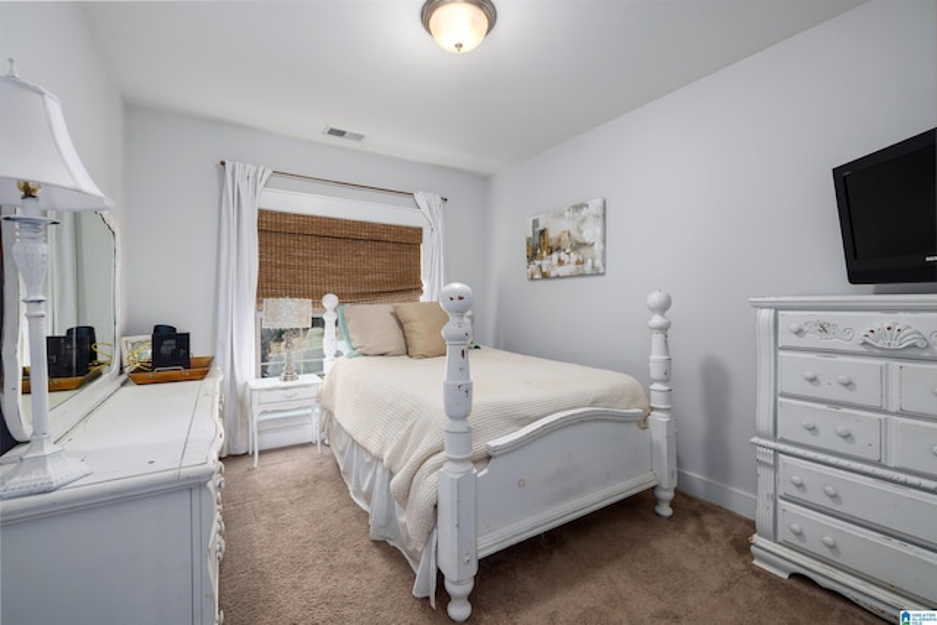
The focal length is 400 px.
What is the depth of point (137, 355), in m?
2.271
